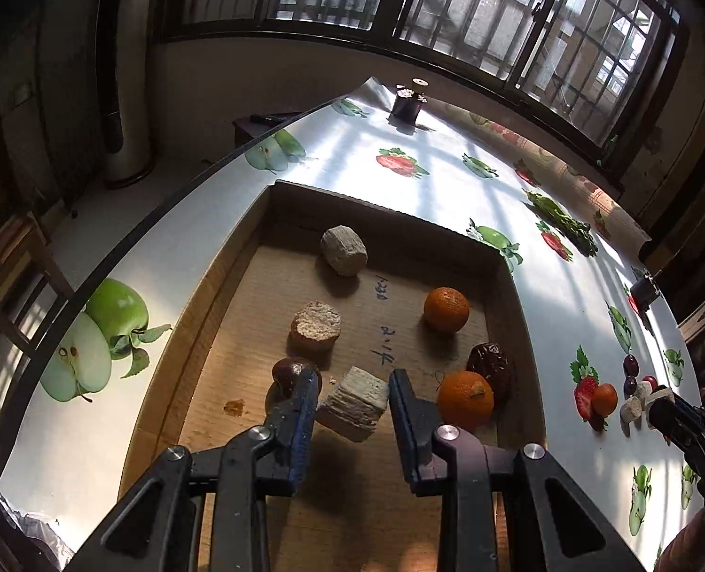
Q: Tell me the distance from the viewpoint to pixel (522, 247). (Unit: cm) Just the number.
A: 31.8
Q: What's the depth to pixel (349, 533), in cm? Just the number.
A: 10.6
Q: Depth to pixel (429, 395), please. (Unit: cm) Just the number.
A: 16.7
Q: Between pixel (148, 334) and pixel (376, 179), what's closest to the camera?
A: pixel (148, 334)
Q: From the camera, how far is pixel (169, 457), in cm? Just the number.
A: 6.0
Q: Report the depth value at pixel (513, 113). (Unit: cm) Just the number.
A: 93.9
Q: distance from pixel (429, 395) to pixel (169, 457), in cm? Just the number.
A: 14.9
